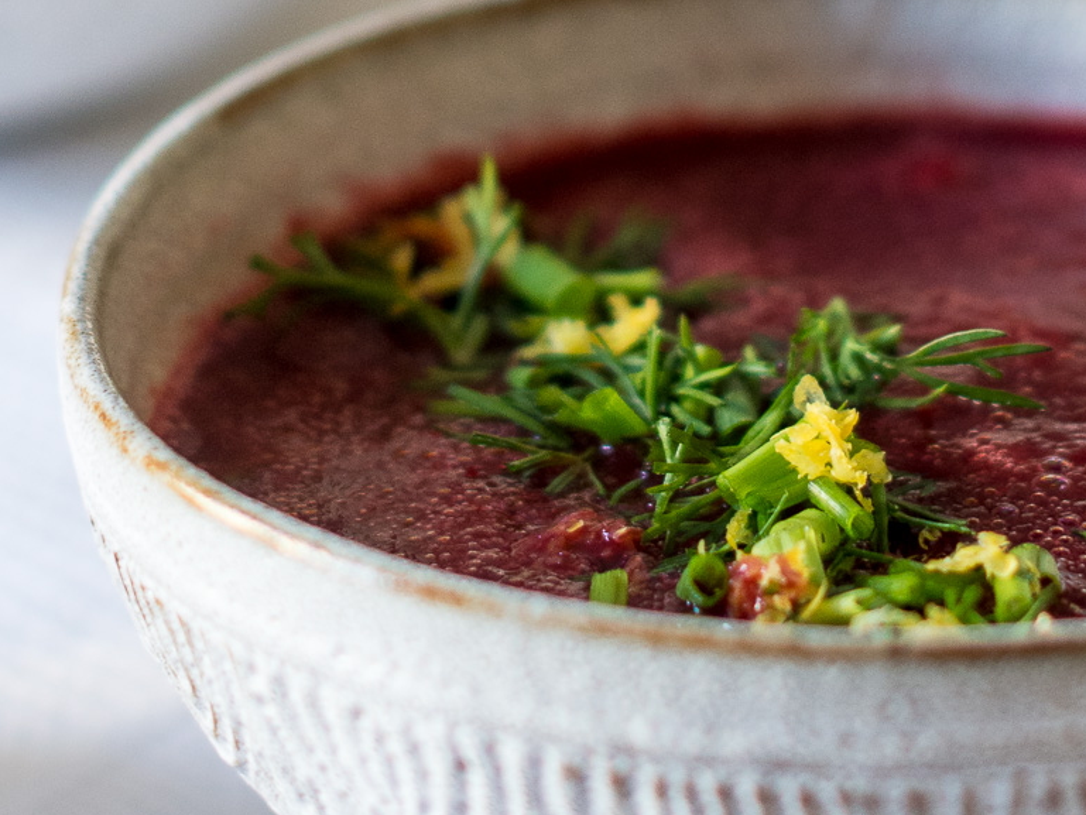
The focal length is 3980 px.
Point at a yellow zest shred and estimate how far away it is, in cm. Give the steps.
Position in the image: (829, 442)
Edges: (795, 389), (877, 483)
Size in pixels = sqrt((877 - 795)^2 + (483 - 389)^2) = 125 px
Actual size: about 1.1 cm
Distance from the camera = focal length * actual size / size in pixels = 3980 * 1.1 / 125 = 35.0 cm
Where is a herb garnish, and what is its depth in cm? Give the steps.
Position in the image: (692, 414)
Edges: (295, 239), (1057, 596)
Size in pixels = sqrt((1057 - 295)^2 + (596 - 239)^2) = 841 px
Actual size: about 7.5 cm
Distance from the camera = focal length * actual size / size in pixels = 3980 * 7.5 / 841 = 35.5 cm
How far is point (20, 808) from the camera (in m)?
0.38
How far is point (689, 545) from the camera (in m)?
0.34
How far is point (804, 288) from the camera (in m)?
0.38
